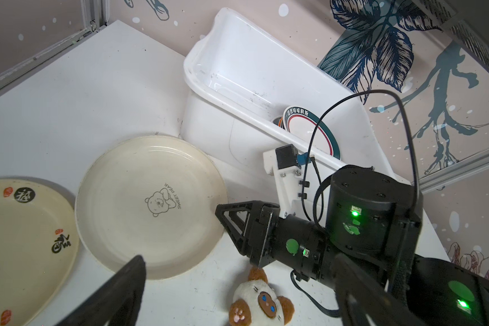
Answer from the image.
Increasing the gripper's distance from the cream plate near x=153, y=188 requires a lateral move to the right.
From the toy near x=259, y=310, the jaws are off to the left as seen in the photo.
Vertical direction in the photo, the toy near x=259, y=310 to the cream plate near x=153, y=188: up.
